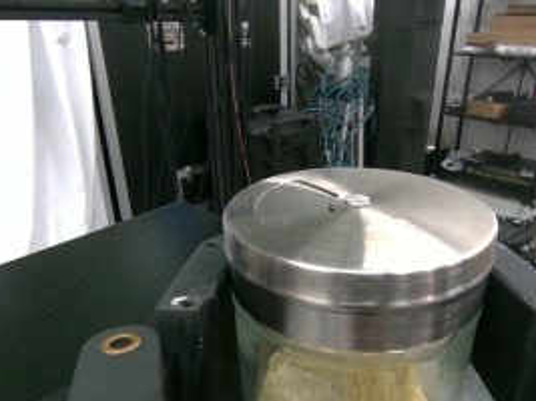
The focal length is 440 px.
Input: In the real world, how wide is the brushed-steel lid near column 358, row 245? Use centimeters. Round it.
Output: 4 centimeters
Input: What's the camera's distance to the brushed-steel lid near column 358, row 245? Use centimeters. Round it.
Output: 7 centimeters
